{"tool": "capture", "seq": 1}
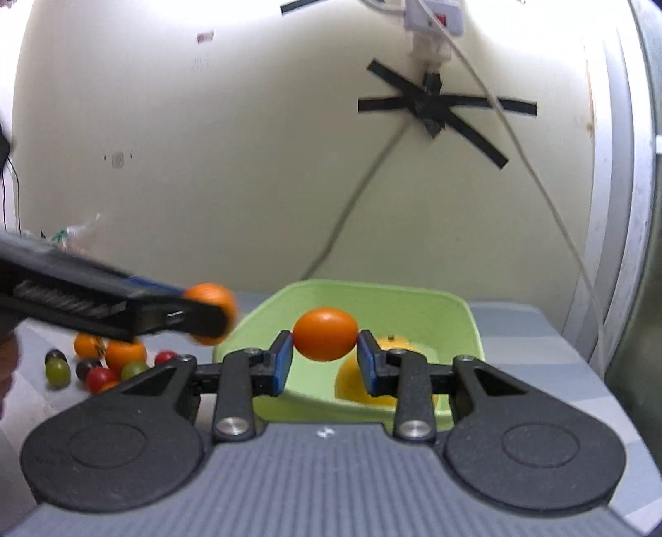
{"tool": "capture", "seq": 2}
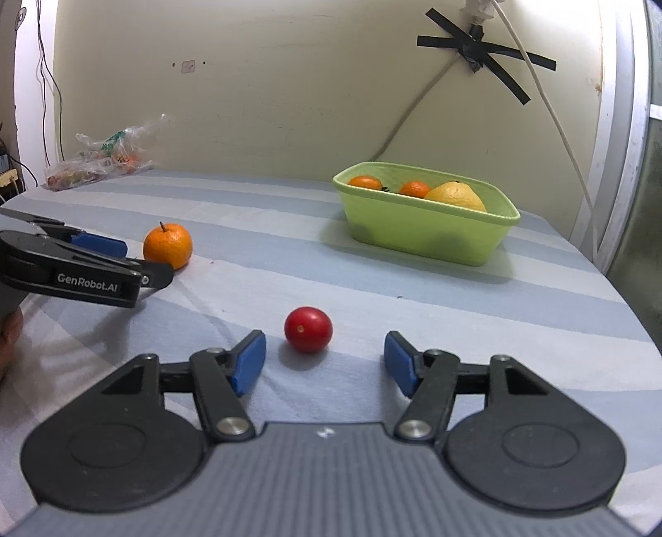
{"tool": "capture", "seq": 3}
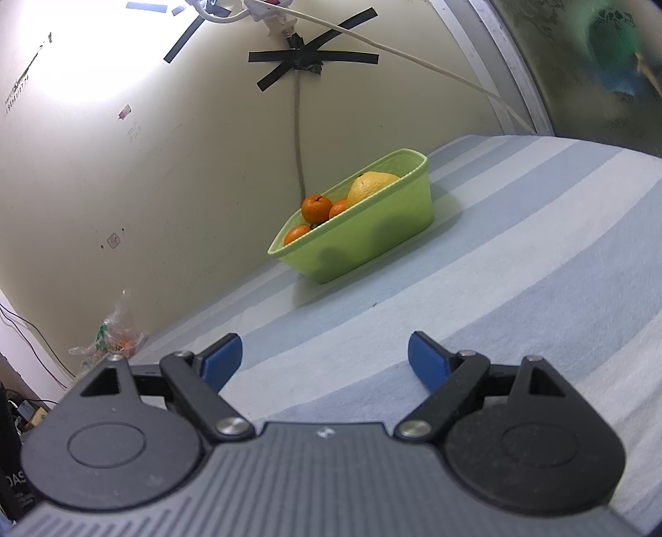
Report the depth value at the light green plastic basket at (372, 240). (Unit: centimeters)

26.7 cm

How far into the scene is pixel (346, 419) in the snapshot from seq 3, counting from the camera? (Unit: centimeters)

14.4 cm

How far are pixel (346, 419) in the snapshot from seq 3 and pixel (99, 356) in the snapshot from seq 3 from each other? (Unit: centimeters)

68.4 cm

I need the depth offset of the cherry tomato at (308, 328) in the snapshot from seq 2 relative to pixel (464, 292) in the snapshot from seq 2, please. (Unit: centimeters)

-6.8 cm

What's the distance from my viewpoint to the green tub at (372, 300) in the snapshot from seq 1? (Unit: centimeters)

30.5 cm

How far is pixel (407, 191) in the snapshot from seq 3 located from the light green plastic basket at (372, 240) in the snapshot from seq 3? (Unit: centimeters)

5.3 cm

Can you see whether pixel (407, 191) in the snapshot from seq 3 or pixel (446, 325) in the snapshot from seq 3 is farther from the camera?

pixel (407, 191) in the snapshot from seq 3

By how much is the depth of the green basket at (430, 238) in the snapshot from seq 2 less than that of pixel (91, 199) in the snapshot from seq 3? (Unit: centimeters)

24.2 cm

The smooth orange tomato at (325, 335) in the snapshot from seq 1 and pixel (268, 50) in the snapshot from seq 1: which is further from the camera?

pixel (268, 50) in the snapshot from seq 1

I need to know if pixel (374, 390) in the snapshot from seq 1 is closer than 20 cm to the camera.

yes

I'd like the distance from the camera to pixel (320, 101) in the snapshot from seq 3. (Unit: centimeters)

45.0 cm

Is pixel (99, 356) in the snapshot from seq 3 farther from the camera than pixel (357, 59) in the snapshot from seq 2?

yes

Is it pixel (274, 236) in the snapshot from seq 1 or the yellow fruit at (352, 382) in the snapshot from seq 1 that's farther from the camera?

pixel (274, 236) in the snapshot from seq 1

